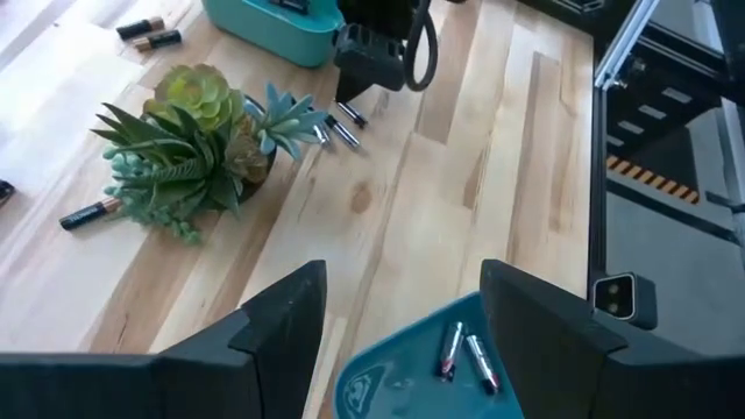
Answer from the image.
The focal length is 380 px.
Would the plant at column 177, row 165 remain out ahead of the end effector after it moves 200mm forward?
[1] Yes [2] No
2
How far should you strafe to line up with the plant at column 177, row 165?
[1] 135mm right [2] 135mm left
2
